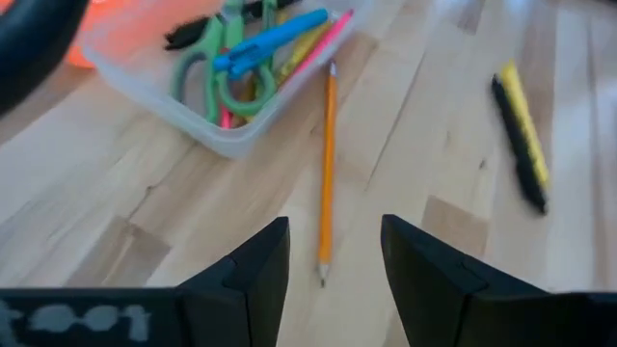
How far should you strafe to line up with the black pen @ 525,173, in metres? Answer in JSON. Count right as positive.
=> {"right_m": 0.158}
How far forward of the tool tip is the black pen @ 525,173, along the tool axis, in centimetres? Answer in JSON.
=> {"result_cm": 13.3}
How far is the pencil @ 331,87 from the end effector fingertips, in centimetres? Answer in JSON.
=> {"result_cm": 17.8}
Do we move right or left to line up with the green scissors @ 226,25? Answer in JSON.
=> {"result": "left"}
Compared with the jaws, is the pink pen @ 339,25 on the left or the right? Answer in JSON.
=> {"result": "right"}
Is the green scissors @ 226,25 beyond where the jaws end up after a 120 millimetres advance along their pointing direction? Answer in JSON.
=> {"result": true}
